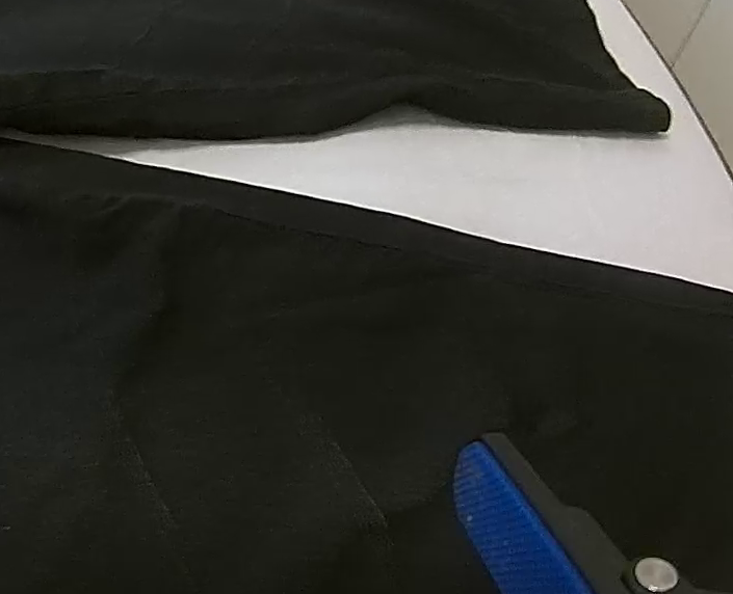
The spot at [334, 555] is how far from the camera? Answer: 8.2 in
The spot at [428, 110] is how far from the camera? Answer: 13.5 in
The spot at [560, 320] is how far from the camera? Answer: 11.2 in
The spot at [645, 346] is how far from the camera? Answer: 11.5 in
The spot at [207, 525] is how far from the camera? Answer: 7.9 in
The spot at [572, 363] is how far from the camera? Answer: 10.8 in
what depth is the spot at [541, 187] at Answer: 13.0 in
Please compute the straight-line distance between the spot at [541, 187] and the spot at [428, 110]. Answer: 2.9 in
